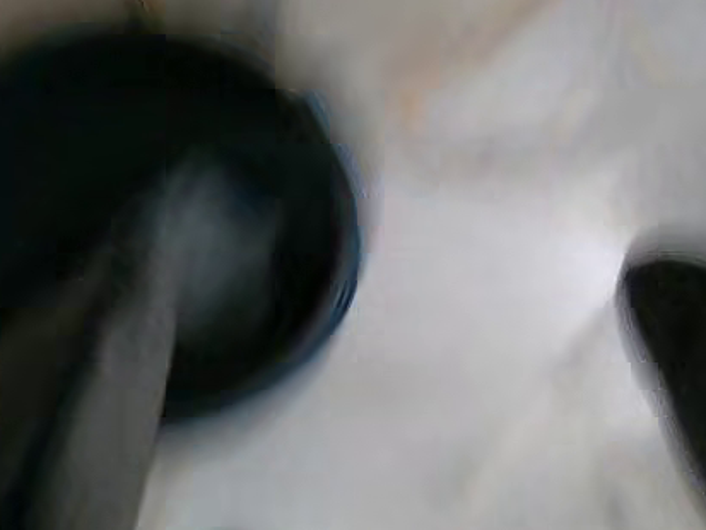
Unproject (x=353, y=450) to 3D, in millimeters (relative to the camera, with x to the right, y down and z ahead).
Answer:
(-1, 177, 655)

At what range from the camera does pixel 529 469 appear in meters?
0.667

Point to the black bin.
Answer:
(123,211)

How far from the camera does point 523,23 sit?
0.791 meters

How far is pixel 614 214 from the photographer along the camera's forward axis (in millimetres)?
728

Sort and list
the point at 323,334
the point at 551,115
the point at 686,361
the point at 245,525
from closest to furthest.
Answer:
the point at 686,361
the point at 323,334
the point at 245,525
the point at 551,115

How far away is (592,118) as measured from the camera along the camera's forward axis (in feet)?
2.496

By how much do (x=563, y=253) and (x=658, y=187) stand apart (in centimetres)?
13.8

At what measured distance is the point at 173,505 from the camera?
631 millimetres

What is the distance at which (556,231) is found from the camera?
0.715 m

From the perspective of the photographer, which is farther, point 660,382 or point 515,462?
point 515,462

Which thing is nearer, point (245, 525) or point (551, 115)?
point (245, 525)

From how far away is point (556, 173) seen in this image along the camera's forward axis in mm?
732

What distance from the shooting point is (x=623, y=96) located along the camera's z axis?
77.8 centimetres

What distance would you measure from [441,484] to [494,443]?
0.065 metres

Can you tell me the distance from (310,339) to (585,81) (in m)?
0.519

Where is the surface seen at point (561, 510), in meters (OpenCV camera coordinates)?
(0.199, 0.235, 0.662)

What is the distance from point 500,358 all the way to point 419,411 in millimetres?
96
